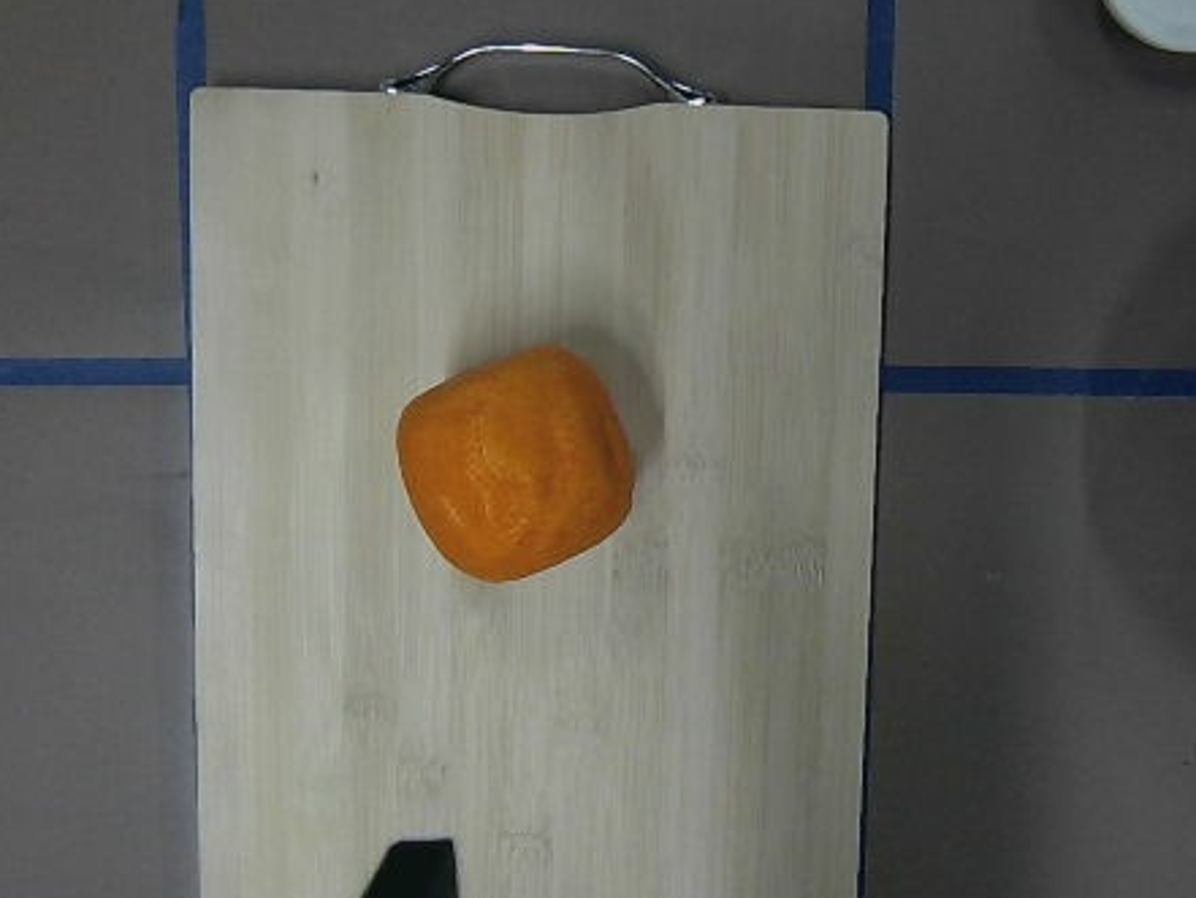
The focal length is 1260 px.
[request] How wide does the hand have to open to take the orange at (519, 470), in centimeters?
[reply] Around 6.9 centimetres
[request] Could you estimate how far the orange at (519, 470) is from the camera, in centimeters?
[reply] Around 38.2 centimetres
